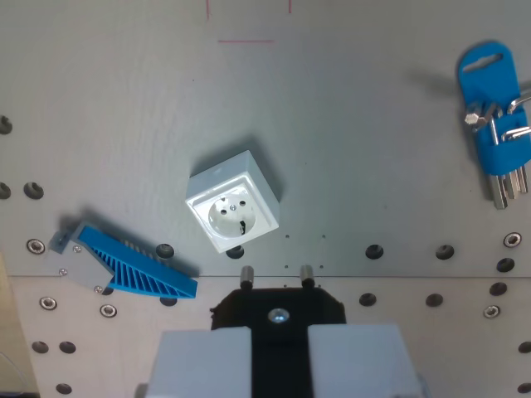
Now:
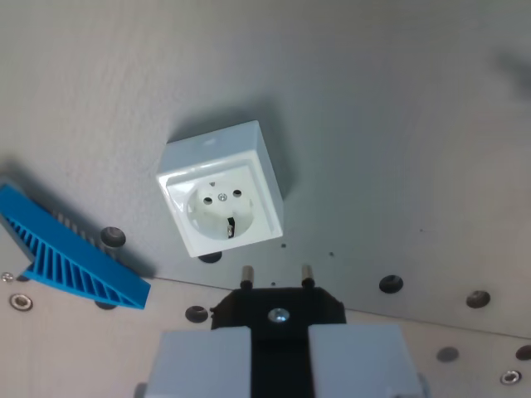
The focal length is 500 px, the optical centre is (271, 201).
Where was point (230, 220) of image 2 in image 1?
[241, 222]
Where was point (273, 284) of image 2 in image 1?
[286, 268]
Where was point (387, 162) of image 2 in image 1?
[347, 162]
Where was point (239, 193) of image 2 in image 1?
[243, 203]
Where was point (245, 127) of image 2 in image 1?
[240, 156]
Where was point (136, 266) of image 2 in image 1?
[184, 269]
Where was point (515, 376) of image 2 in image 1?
[495, 310]
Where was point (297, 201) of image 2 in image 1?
[289, 201]
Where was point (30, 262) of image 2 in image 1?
[112, 276]
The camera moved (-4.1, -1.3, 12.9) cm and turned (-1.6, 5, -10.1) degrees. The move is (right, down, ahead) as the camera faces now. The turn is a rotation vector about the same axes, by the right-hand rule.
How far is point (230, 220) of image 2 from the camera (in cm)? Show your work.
In image 1: (241, 222)
Lens distortion: small
Corrected for the turn = (241, 222) rotated by (1.6, -5, 10.1) degrees = (195, 199)
Disparity in x = 195 - 230 = -35 px
Pixels from centre = 195 - 271 = -76 px
Depth = (focal length * move right - pixels from centre * move ahead) / disparity = (500 * (-4.1) - (-76) * 12.9) / (-35) = (-2050 - (-980.4)) / (-35) = -1069.6 / (-35) = 30.6 cm
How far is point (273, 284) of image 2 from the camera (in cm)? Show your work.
In image 1: (286, 268)
Lens distortion: small
Corrected for the turn = (286, 268) rotated by (1.6, -5, 10.1) degrees = (232, 252)
Disparity in x = 232 - 273 = -41 px
Pixels from centre = 232 - 271 = -39 px
Depth = (focal length * move right - pixels from centre * move ahead) / disparity = (500 * (-4.1) - (-39) * 12.9) / (-41) = (-2050 - (-503.1)) / (-41) = -1546.9 / (-41) = 37.7 cm
